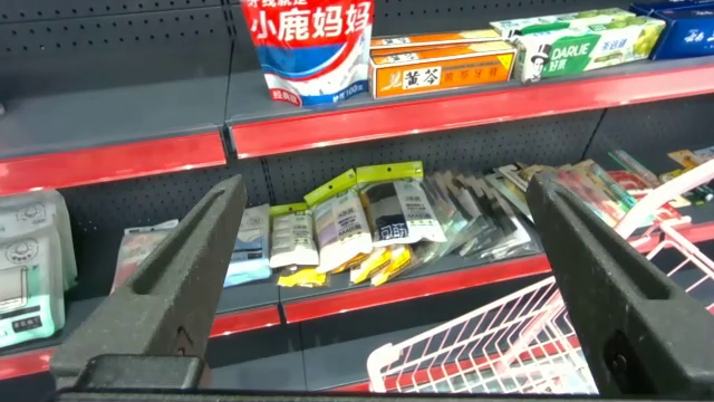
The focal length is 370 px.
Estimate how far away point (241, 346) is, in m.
1.02
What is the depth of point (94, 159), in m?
0.42
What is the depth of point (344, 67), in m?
0.43
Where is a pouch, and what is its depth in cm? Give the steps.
Pixel: (307, 46)
Opposite edges: (258, 53), (369, 53)
Apparent span = 369 - 258 = 111 px
Real span ≈ 12.8 cm
Depth = focal length * real span / apparent span = 370 * 12.8 / 111 = 42.7 cm
